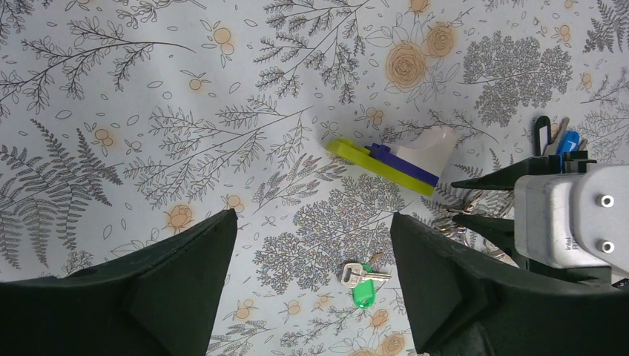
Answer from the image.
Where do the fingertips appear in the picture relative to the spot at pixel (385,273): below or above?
The fingertips appear above the spot at pixel (385,273) in the picture.
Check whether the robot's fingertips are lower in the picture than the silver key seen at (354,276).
No.
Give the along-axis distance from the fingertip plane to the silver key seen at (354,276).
Still 46 mm.
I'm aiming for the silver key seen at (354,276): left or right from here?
Right, judging by the image.
